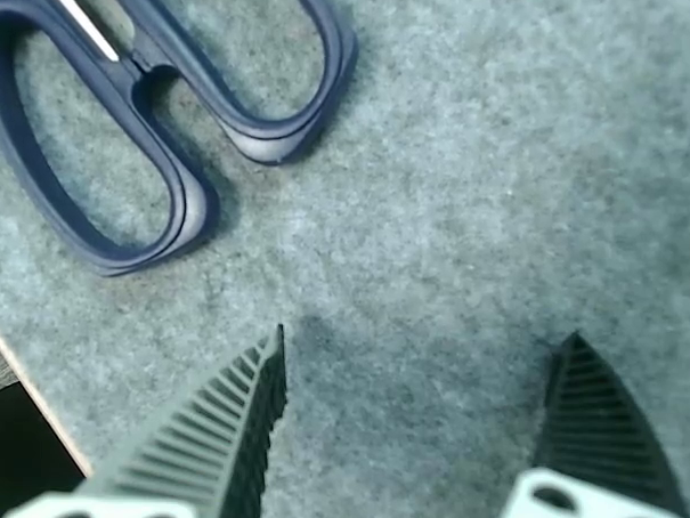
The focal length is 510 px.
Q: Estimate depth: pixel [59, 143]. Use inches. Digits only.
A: 4.7
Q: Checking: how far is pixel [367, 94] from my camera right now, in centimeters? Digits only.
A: 11.0
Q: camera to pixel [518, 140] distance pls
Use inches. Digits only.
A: 4.3
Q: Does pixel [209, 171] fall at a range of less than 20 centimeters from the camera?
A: Yes
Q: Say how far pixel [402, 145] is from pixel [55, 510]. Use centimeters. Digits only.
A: 8.9
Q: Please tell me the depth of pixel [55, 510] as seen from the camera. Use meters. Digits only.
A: 0.070
